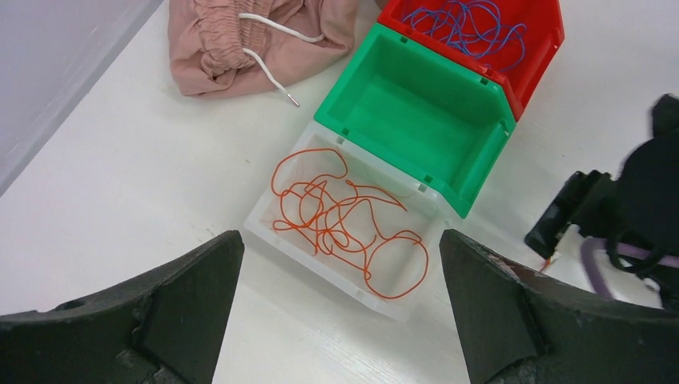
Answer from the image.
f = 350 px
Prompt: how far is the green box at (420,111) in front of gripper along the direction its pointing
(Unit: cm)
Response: 25.2 centimeters.

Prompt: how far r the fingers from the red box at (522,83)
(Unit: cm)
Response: 31.7 centimeters.

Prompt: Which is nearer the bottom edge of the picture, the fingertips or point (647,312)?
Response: Point (647,312).

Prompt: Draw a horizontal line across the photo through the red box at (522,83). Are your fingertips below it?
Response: Yes.

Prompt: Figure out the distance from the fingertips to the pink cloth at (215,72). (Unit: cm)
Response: 31.1 centimeters.

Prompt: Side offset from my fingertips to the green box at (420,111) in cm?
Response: Right: 9.3 centimeters.

